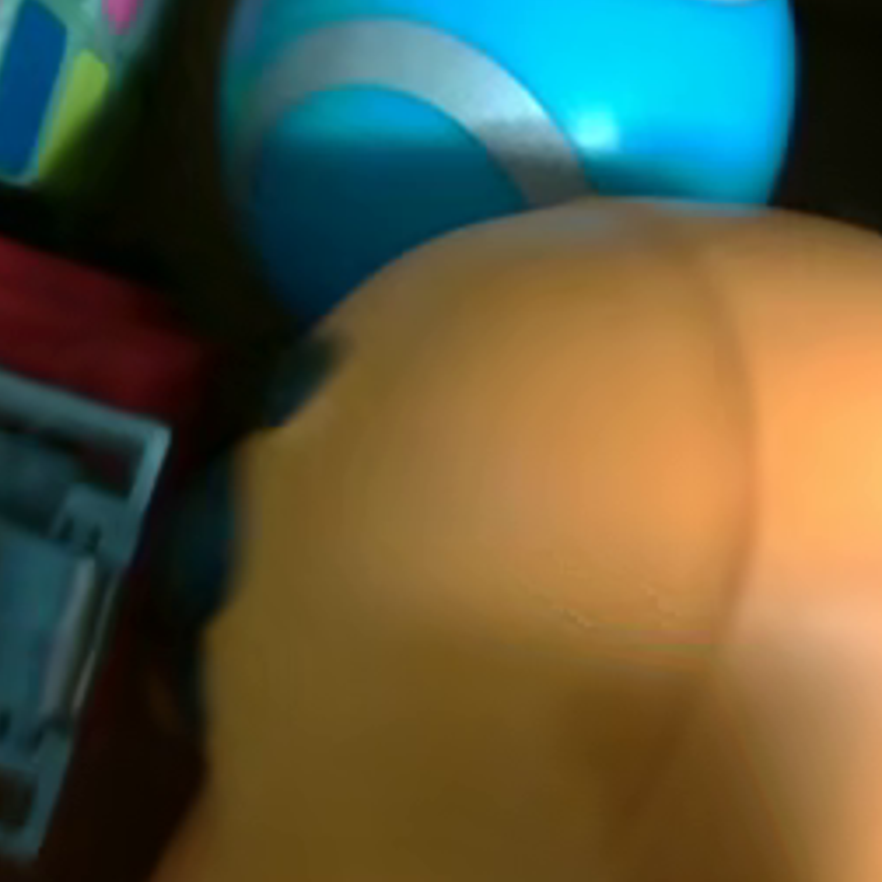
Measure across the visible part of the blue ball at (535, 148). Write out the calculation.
Actual size: about 5.4 cm
Opposite edges: (225, 148), (782, 148)
Size in pixels = 782 - 225 = 557 px
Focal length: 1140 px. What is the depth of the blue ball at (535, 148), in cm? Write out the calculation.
Depth = focal length * actual size / size in pixels = 1140 * 5.4 / 557 = 11.1 cm
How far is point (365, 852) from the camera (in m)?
0.09
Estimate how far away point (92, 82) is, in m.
0.12
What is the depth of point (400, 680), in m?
0.09
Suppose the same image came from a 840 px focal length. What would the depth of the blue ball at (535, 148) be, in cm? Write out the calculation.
Depth = focal length * actual size / size in pixels = 840 * 5.4 / 557 = 8.1 cm
